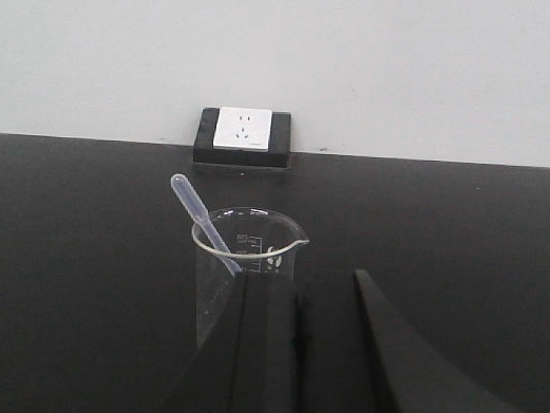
Query: From the camera, how far is the small white socket at (244, 131)? A rough figure will do.
Result: 82 cm.
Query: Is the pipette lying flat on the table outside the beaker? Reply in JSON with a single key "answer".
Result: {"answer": "no"}
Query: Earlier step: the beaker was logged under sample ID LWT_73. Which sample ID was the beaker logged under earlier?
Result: The beaker was logged under sample ID LWT_73.
Query: Find the depth of the point at (31, 155). A rough figure will do.
Result: 80 cm.
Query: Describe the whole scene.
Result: A black tabletop runs back to a plain pale wall. A transparent beaker with white markings stands on it, with a plastic pipette leaning against its rim, and a black block with a white socket panel sits at the back of the table. Dark gripper fingers reach in from the bottom of the view.
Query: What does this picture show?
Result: A clear glass beaker with a plastic dropper pipette in it stands on a black surface, with dark gripper fingers in front and a white-topped power socket behind.
Query: farther from camera: the pipette at (203, 221) than the point at (454, 380)? Answer yes or no.
Result: Yes.
